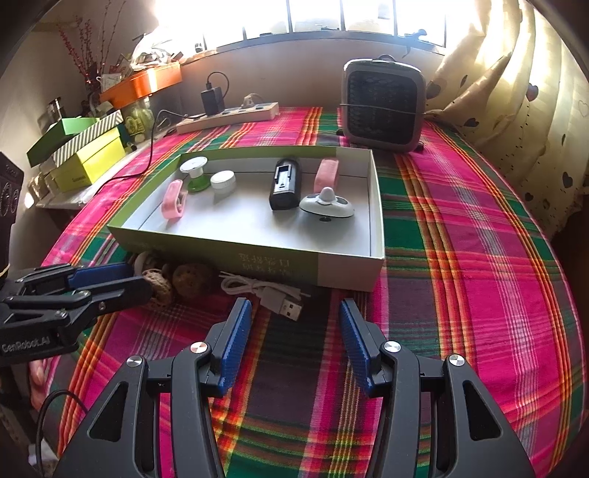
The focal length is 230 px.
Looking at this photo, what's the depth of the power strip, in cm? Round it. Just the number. 43
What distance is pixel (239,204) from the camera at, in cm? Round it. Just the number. 22
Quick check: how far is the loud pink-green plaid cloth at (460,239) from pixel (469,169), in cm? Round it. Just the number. 19
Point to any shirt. Shirt not visible.
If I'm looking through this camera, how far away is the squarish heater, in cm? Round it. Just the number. 24
